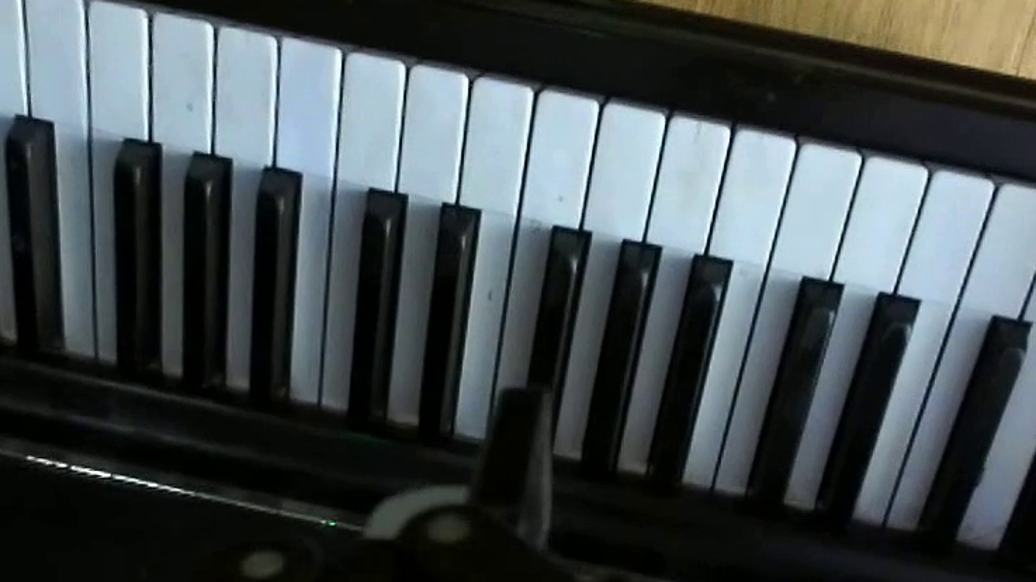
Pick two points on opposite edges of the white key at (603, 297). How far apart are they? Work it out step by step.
True span ≈ 14.1 cm
Edge pixels: (578, 455), (635, 105)
Apparent span = √((635 − 578)² + (455 − 105)²) = 355 px
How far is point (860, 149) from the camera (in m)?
0.369
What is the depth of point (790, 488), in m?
0.409
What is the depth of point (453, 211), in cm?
38.3
